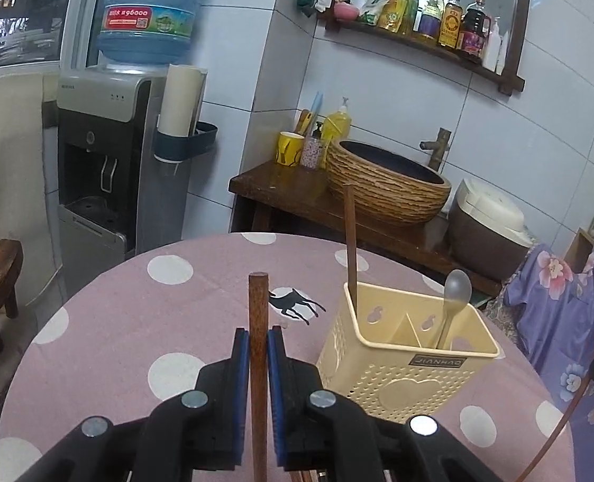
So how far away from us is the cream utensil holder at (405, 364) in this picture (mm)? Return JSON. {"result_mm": 220}
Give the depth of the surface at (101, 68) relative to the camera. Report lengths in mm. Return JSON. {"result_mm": 662}
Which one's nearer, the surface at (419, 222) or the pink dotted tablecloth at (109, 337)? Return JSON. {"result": "pink dotted tablecloth at (109, 337)"}
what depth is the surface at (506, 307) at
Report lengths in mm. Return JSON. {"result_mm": 744}
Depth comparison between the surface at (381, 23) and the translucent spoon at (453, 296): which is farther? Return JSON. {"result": "surface at (381, 23)"}
